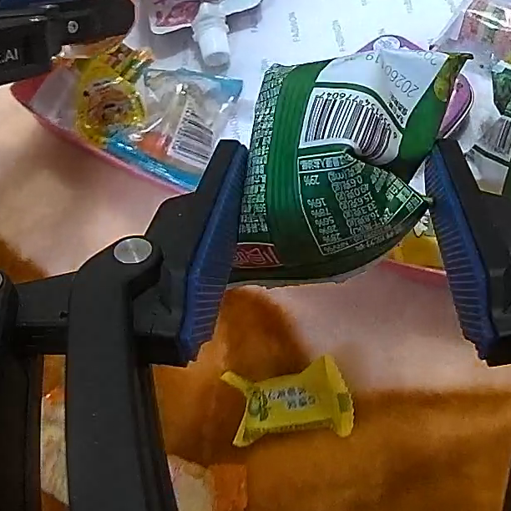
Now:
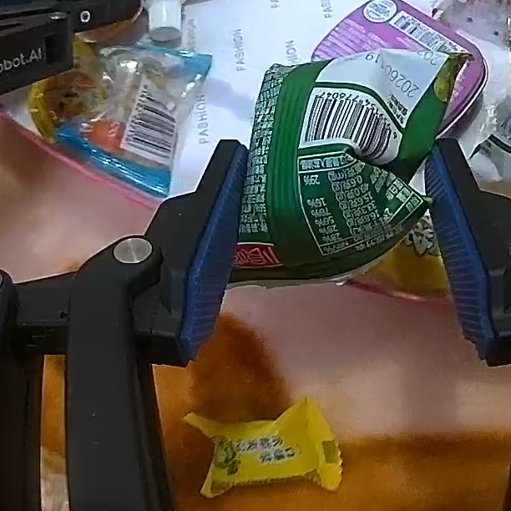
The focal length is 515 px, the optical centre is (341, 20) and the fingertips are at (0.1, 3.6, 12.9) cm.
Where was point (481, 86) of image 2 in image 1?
[470, 103]
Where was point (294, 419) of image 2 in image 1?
[315, 372]
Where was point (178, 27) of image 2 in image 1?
[228, 53]
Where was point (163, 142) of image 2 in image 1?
[202, 150]
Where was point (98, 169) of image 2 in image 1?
[146, 173]
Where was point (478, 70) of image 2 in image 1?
[468, 91]
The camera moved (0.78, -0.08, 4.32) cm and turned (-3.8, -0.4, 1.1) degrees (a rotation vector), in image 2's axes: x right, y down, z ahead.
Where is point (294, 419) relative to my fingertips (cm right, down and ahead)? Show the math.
In image 1: (315, 372)
Lens distortion: too large to triangulate
Depth ≈ 11.3 cm
Right of the camera ≈ -1.3 cm
Down from the camera ≈ 11.3 cm
Offset = (right, down, depth) - fingertips = (-1.3, 11.3, 11.3) - (0.1, 3.6, 12.9) = (-1.4, 7.7, -1.6) cm
Between the fingers? no
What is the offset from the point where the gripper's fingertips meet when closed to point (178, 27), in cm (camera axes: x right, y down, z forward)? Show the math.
In image 1: (228, 53)
Lens distortion: too large to triangulate
Depth ≈ 22.2 cm
Right of the camera ≈ -7.3 cm
Down from the camera ≈ 0.3 cm
Offset = (right, down, depth) - fingertips = (-7.3, 0.3, 22.2) - (0.1, 3.6, 12.9) = (-7.4, -3.3, 9.3) cm
Between the fingers? no
